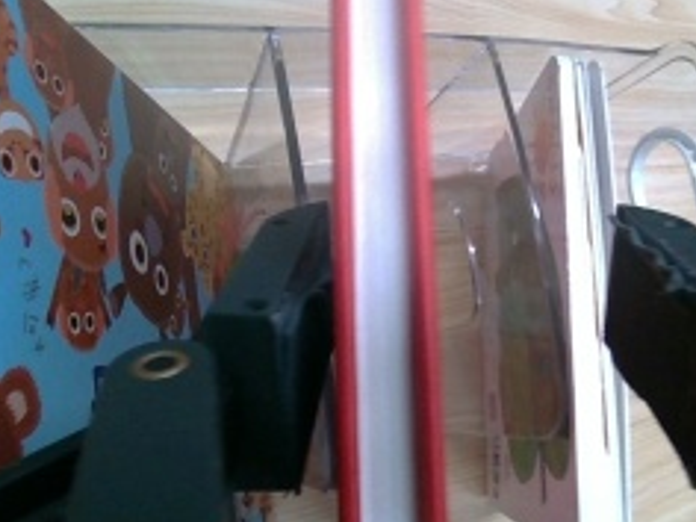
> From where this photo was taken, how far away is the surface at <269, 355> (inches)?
3 in
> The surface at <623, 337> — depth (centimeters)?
10 cm
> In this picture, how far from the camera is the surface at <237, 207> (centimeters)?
29 cm
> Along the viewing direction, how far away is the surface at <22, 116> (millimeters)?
131 mm
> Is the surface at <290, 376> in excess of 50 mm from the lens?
Yes
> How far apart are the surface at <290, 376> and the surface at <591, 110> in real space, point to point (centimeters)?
19 cm
